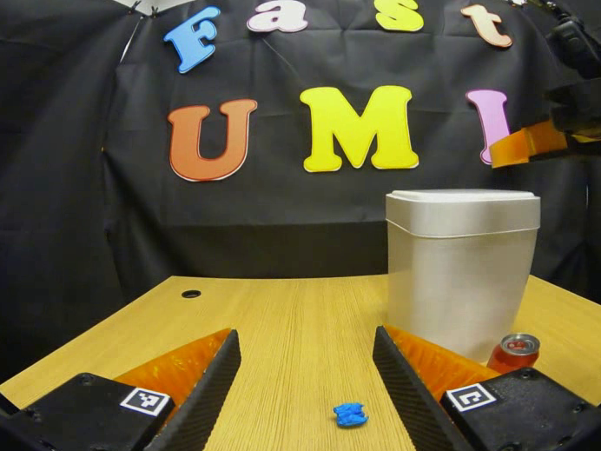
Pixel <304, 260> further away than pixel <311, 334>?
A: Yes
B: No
A
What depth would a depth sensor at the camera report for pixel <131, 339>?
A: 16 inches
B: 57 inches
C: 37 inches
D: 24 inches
A
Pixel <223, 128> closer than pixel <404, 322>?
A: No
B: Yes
A
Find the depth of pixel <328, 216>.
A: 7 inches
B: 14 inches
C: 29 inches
C
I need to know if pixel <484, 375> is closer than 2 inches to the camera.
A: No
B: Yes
A
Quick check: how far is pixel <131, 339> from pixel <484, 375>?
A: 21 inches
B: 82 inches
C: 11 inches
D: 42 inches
A
